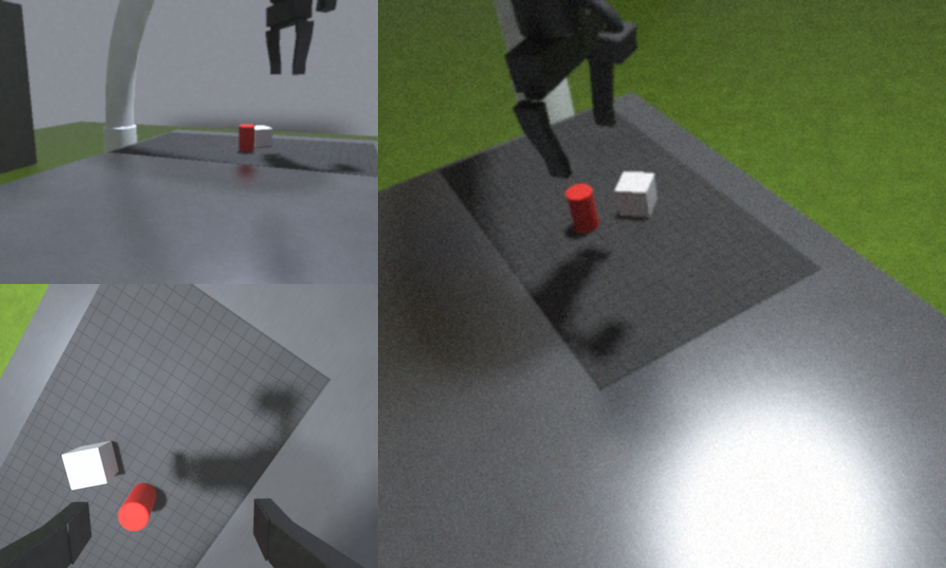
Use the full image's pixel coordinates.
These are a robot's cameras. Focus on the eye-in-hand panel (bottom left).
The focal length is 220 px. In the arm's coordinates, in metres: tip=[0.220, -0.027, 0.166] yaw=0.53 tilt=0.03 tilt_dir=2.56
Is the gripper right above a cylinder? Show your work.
Cylinder: pixel (137, 507)
Spot straight below the gripper: (183, 449)
Error right in the image ≈ -0.045 m
Error up in the image ≈ -0.047 m
Image right, in the arm's axes = (cos(yaw), sin(yaw)) = (cos(0.53), sin(0.53)) = (0.863, 0.506)
Image up, in the arm's axes = (-sin(yaw), cos(yaw)) = (-0.506, 0.863)
Move = error right · image right + error up · image up = -0.045 · (0.863, 0.506) + (-0.047) · (-0.506, 0.863) = (-0.015, -0.063) m
Goal = tip + move = (0.220, -0.027) + (-0.015, -0.063) = (0.205, -0.090) m
Length of the move = √((-0.015)² + (-0.063)²) = 0.065 m
Lined up (within 0.02 m)? 0.065 ≥ 0.02, so no
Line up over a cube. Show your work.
Cube: pixel (90, 465)
Spot straight below the gripper: (183, 449)
Error right in the image ≈ -0.096 m
Error up in the image ≈ -0.006 m
Image right, in the arm's axes = (cos(yaw), sin(yaw)) = (cos(0.53), sin(0.53)) = (0.863, 0.506)
Image up, in the arm's axes = (-sin(yaw), cos(yaw)) = (-0.506, 0.863)
Move = error right · image right + error up · image up = -0.096 · (0.863, 0.506) + (-0.006) · (-0.506, 0.863) = (-0.080, -0.054) m
Goal = tip + move = (0.220, -0.027) + (-0.080, -0.054) = (0.140, -0.081) m
Length of the move = √((-0.080)² + (-0.054)²) = 0.097 m
Already lined up (within 0.02 m)? 0.097 ≥ 0.02, so no
